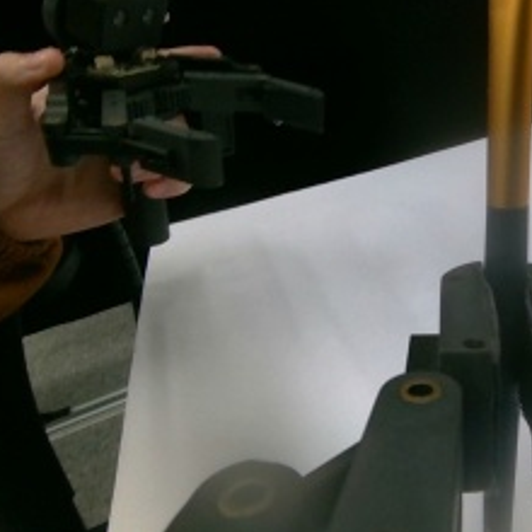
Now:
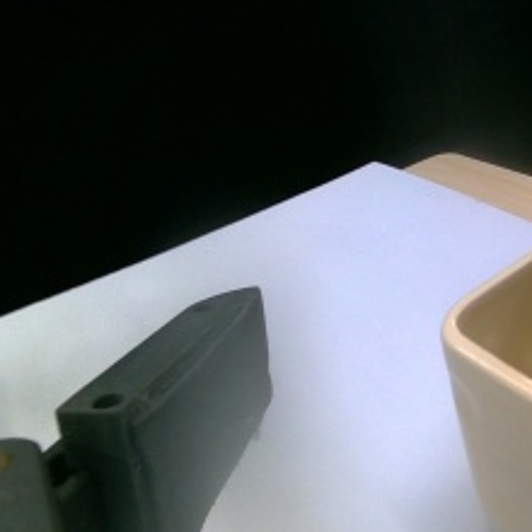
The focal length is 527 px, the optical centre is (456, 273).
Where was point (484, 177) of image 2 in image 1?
out of view
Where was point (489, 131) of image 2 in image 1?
out of view
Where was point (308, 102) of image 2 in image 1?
hidden
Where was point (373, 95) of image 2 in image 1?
out of view
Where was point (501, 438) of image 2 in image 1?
out of view
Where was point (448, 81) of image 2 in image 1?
out of view
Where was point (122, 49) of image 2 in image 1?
out of view
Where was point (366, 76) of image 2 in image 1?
out of view
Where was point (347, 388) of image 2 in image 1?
out of view
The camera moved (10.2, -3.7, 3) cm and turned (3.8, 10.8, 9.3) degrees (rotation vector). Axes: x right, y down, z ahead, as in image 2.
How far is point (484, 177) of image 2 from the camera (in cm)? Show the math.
Same point in image 1: out of view, so can't triangulate
Estimated depth ~ 58.4 cm
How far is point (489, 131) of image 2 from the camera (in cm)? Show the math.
Same point in image 1: out of view, so can't triangulate
Estimated depth ~ 114.7 cm
